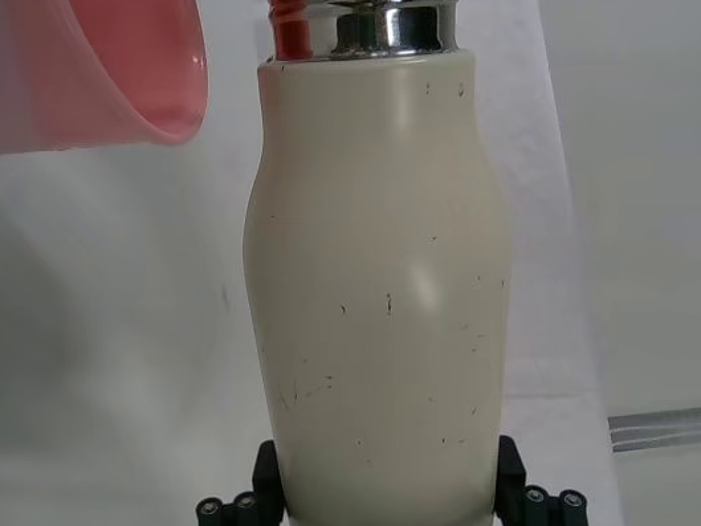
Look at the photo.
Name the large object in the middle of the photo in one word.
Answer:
Bottle
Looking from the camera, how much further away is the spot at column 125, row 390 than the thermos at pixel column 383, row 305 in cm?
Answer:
10 cm
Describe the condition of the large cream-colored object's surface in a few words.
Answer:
Scuffed, with small dark marks
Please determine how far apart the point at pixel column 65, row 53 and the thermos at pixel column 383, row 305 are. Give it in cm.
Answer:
8 cm
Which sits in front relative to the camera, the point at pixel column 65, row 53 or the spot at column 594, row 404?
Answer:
the point at pixel column 65, row 53
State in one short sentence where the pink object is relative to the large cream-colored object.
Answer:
The pink object is to the upper left of the cream-colored object.
